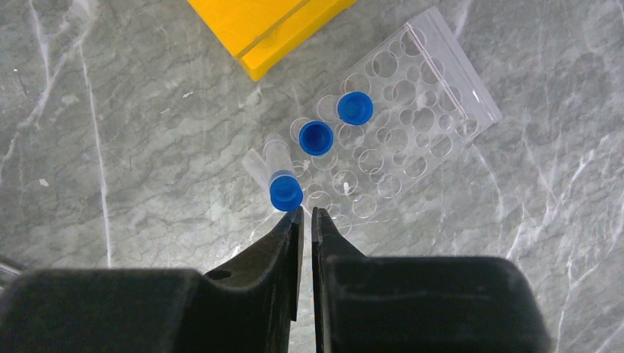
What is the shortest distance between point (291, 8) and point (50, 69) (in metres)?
0.162

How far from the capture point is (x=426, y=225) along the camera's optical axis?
0.236 meters

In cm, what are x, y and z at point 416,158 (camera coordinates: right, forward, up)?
(7.1, 22.3, 1.2)

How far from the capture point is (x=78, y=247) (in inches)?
8.46

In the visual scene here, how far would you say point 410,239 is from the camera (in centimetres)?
23.8

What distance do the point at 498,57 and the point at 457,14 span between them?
0.041 meters

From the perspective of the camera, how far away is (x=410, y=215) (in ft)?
0.766

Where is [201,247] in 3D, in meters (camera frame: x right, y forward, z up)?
(-0.075, 0.223, -0.048)

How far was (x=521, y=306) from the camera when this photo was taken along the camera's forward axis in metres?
0.031

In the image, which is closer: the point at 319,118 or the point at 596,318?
the point at 319,118

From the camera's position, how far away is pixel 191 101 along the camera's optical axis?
7.91 inches

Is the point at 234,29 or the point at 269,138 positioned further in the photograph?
the point at 269,138

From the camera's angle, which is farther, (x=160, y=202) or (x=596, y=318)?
(x=596, y=318)

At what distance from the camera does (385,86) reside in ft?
0.687

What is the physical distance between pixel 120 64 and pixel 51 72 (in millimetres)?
38

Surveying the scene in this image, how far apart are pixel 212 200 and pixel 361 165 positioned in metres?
0.101

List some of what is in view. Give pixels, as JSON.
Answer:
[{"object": "tilted blue-capped clear tube", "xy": [284, 189]}, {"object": "clear holed tray", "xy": [418, 107]}]

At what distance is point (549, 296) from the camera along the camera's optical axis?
0.263 meters
